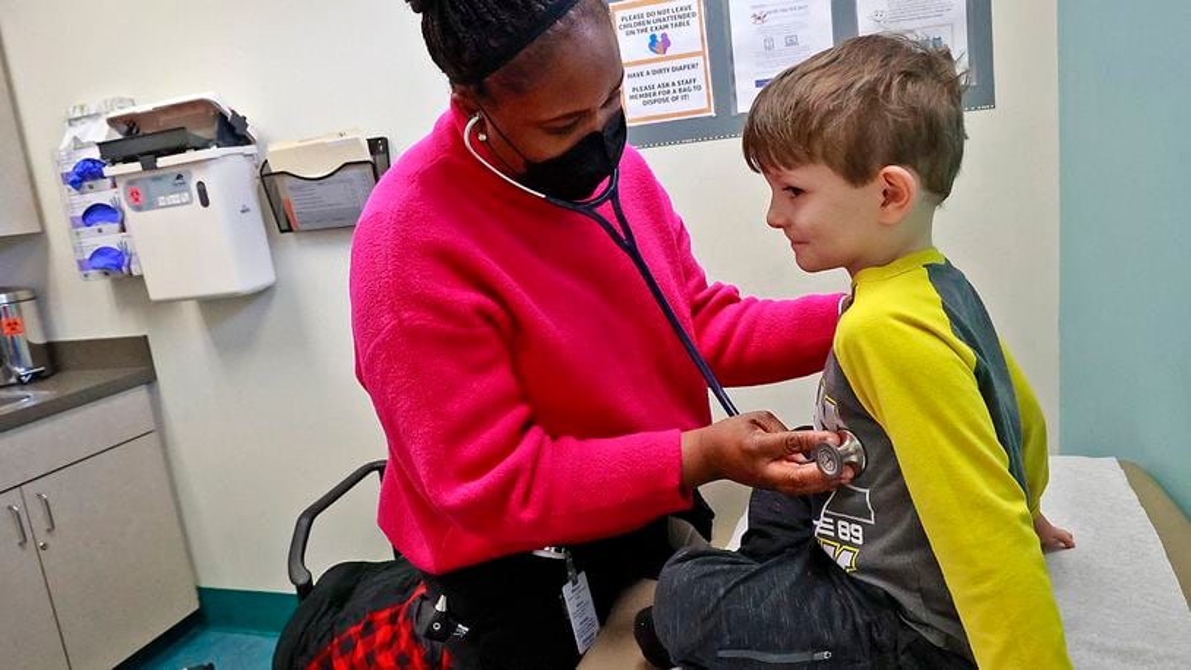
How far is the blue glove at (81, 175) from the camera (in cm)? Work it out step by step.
Edge pixels: (64, 181), (105, 163)
Actual size ≈ 12.3 cm
Size in pixels = √((105 - 64)² + (181 - 163)²) = 45 px
Focal length ≈ 780 px
Depth = focal length · actual size / size in pixels = 780 · 12.3 / 45 = 213.2 cm
